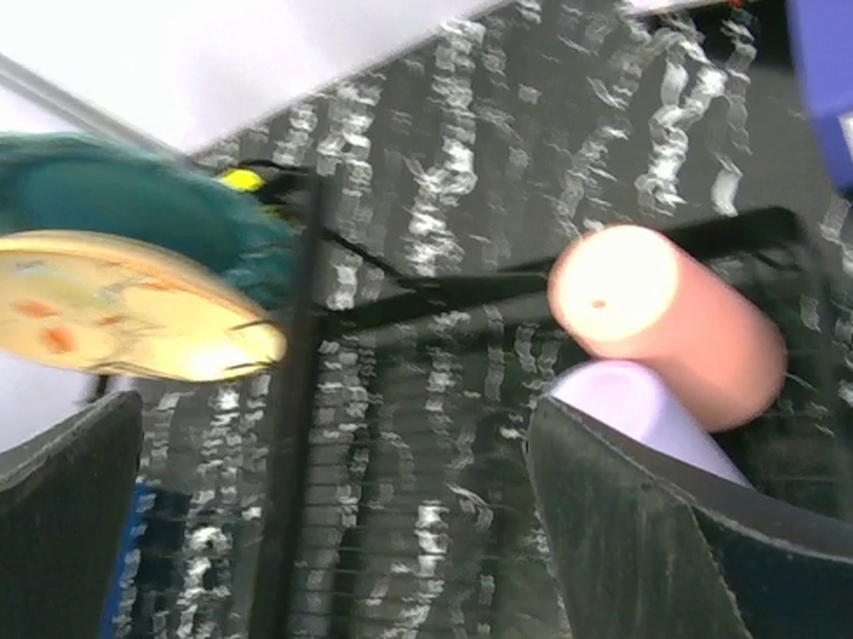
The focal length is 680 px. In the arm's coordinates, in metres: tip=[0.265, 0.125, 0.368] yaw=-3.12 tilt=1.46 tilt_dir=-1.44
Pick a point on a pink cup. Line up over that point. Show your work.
Pink cup: pixel (667, 322)
Spot straight below the gripper: (776, 594)
Error right in the image ≈ 0.023 m (as if seen from straight overhead; perspective puts the point's pixel left of the landing spot)
Error up in the image ≈ 0.100 m
Image right, in the arm's axes = (cos(yaw), sin(yaw)) = (cos(-3.12), sin(-3.12)) = (-1.000, -0.022)
Image up, in the arm's axes = (-sin(yaw), cos(yaw)) = (0.022, -1.000)
Move = error right × image right + error up × image up = 0.023 × (-1.000, -0.022) + 0.100 × (0.022, -1.000) = (-0.021, -0.101) m
Target = tip + move = (0.265, 0.125) + (-0.021, -0.101) = (0.244, 0.024) m
Length of the move = √((-0.021)² + (-0.101)²) = 0.103 m
Lined up already (within 0.02 m)? 0.103 ≥ 0.02, so no
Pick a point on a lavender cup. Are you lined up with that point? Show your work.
Lavender cup: pixel (643, 417)
Spot straight below the gripper: (776, 594)
Error right in the image ≈ 0.002 m
Error up in the image ≈ 0.058 m
Image right, in the arm's axes = (cos(yaw), sin(yaw)) = (cos(-3.12), sin(-3.12)) = (-1.000, -0.022)
Image up, in the arm's axes = (-sin(yaw), cos(yaw)) = (0.022, -1.000)
Move = error right × image right + error up × image up = 0.002 × (-1.000, -0.022) + 0.058 × (0.022, -1.000) = (-0.001, -0.058) m
Target = tip + move = (0.265, 0.125) + (-0.001, -0.058) = (0.264, 0.067) m
Length of the move = √((-0.001)² + (-0.058)²) = 0.058 m
Lined up (within 0.02 m)? 0.058 ≥ 0.02, so no
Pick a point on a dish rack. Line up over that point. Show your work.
Dish rack: pixel (294, 417)
Spot straight below the gripper: (776, 594)
Error right in the image ≈ -0.128 m
Error up in the image ≈ 0.069 m
Image right, in the arm's axes = (cos(yaw), sin(yaw)) = (cos(-3.12), sin(-3.12)) = (-1.000, -0.022)
Image up, in the arm's axes = (-sin(yaw), cos(yaw)) = (0.022, -1.000)
Move = error right × image right + error up × image up = -0.128 × (-1.000, -0.022) + 0.069 × (0.022, -1.000) = (0.130, -0.066) m
Target = tip + move = (0.265, 0.125) + (0.130, -0.066) = (0.395, 0.059) m
Length of the move = √(0.130² + (-0.066)²) = 0.146 m
Lined up already (within 0.02 m)? 0.146 ≥ 0.02, so no
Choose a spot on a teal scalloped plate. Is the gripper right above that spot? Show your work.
Teal scalloped plate: pixel (103, 191)
Spot straight below the gripper: (776, 594)
Error right in the image ≈ -0.183 m
Error up in the image ≈ 0.186 m
Image right, in the arm's axes = (cos(yaw), sin(yaw)) = (cos(-3.12), sin(-3.12)) = (-1.000, -0.022)
Image up, in the arm's axes = (-sin(yaw), cos(yaw)) = (0.022, -1.000)
Move = error right × image right + error up × image up = -0.183 × (-1.000, -0.022) + 0.186 × (0.022, -1.000) = (0.187, -0.182) m
Target = tip + move = (0.265, 0.125) + (0.187, -0.182) = (0.452, -0.057) m
Length of the move = √(0.187² + (-0.182)²) = 0.261 m
Lined up (within 0.02 m)? 0.261 ≥ 0.02, so no
